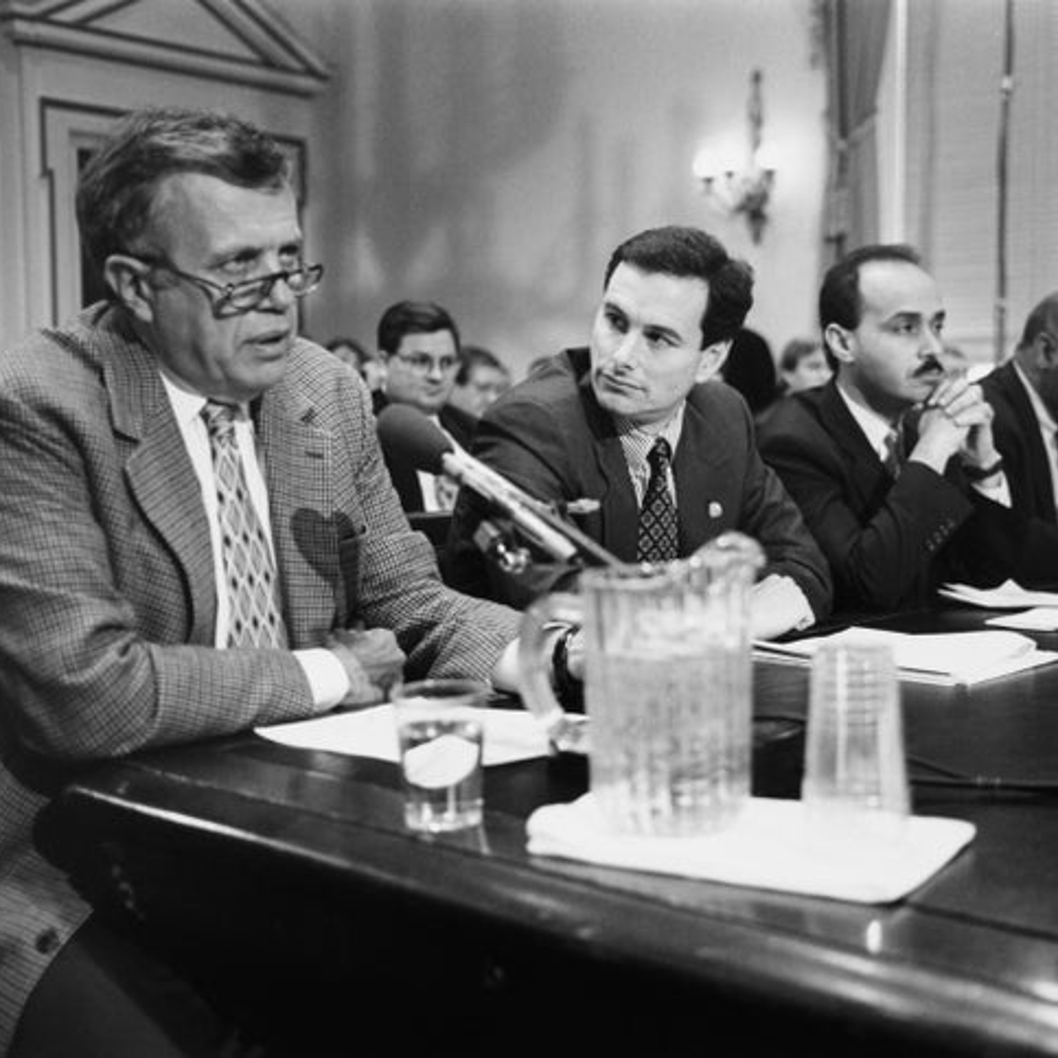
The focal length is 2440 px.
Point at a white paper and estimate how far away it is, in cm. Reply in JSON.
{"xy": [767, 848], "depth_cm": 172.0}
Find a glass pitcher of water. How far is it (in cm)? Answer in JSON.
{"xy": [658, 686], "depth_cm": 170.8}
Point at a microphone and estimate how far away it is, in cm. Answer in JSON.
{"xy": [485, 485], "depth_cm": 192.0}
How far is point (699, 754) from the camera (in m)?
1.726
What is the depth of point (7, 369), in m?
2.277
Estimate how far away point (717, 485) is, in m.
3.307
